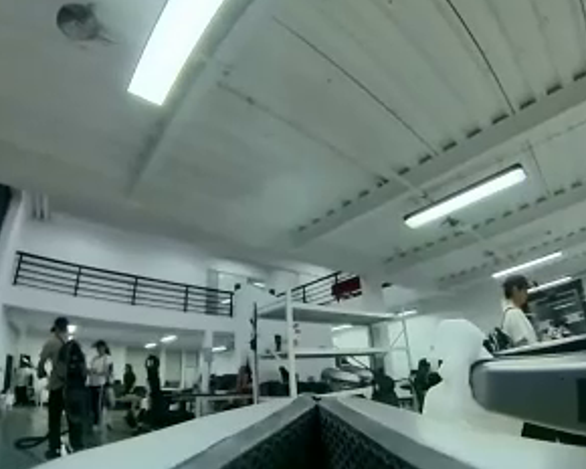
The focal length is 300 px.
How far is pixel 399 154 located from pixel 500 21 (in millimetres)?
1245

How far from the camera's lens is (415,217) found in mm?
2682

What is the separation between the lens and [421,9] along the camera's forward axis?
1.33m

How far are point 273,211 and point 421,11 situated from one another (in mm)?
2204

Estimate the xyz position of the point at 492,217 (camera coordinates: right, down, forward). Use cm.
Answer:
(252.8, -24.2, 345.2)

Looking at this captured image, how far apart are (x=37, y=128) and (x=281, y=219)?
2357 mm

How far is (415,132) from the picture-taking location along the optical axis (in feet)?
7.10

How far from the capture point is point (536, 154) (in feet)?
7.60

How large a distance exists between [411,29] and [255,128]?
118.2 centimetres

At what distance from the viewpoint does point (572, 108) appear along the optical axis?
1.61m

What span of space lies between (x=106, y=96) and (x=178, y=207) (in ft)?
4.20

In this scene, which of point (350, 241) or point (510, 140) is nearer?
point (510, 140)

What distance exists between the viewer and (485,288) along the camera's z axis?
5.01m

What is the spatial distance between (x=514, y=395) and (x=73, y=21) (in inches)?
62.13

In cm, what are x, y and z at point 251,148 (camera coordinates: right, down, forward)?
(-31.7, -65.6, 228.9)

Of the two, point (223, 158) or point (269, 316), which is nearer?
point (223, 158)

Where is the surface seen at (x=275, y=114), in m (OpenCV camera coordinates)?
(-0.118, -0.806, 1.979)

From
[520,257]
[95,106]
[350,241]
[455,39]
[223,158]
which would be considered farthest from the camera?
[520,257]

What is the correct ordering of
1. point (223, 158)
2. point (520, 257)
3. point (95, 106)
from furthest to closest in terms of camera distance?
point (520, 257) > point (223, 158) > point (95, 106)

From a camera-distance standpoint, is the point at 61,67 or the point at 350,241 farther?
the point at 350,241

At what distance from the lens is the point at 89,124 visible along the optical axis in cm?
189.7

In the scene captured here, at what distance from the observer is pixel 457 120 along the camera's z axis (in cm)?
203.7

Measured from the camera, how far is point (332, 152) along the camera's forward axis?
236.8 centimetres
